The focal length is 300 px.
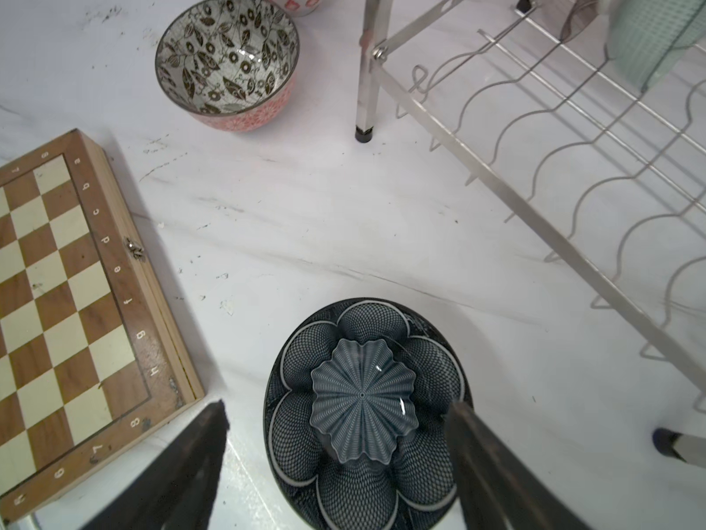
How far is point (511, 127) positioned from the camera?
11.04 inches

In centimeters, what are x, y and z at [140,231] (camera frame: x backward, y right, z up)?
(-24.5, -18.6, 2.7)

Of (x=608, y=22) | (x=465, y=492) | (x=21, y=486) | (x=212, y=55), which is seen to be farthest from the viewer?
(x=212, y=55)

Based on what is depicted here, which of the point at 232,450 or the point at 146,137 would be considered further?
the point at 146,137

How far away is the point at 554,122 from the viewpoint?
282 millimetres

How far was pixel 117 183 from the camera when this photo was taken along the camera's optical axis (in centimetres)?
24.9

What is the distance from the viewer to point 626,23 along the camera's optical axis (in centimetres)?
19.2

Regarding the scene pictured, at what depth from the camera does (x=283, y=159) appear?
266 millimetres

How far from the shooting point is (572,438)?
221 mm

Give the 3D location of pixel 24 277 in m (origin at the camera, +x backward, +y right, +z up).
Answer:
(-0.202, -0.243, -0.009)

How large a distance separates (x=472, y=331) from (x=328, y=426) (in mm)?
125

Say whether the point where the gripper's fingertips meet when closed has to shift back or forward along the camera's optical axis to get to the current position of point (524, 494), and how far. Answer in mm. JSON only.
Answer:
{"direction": "back", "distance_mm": 31}

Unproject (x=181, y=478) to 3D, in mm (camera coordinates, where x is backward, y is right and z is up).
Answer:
(-69, -40, -47)

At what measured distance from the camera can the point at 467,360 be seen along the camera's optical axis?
0.755ft

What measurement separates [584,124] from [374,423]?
30.7cm

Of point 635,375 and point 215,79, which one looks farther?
point 215,79

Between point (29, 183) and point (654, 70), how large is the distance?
1.493 ft

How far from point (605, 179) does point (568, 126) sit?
2.16 inches

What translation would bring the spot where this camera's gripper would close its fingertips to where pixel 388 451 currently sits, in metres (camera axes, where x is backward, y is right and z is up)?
(-0.099, 0.030, -0.064)

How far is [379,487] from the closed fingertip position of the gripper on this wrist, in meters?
0.11

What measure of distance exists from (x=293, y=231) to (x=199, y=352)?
115 mm

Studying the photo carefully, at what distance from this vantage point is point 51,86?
278mm

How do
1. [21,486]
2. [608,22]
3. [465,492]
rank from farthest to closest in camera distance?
[608,22], [21,486], [465,492]

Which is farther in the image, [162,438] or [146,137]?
[146,137]

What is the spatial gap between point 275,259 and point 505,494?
0.21 m

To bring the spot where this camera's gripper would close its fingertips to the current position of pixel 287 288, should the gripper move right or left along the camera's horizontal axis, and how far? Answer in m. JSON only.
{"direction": "left", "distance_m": 0.046}

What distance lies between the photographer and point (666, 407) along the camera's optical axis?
8.95 inches
